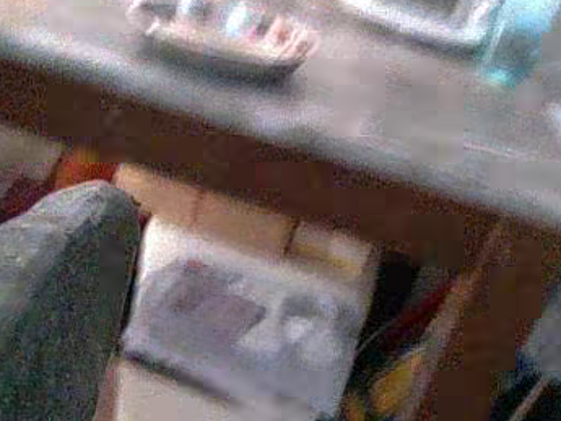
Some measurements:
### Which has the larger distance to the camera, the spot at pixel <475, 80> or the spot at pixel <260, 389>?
the spot at pixel <260, 389>

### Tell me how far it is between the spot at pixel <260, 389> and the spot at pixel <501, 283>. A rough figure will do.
18 inches

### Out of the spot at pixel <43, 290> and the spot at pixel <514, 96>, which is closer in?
the spot at pixel <43, 290>

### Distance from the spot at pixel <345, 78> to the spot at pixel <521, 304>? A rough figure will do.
10 inches

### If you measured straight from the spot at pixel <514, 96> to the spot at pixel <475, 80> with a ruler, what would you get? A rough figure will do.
2 inches

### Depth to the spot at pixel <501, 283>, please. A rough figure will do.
21 inches

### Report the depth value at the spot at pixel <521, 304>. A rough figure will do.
21 inches

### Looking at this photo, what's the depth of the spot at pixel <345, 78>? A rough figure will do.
24 inches

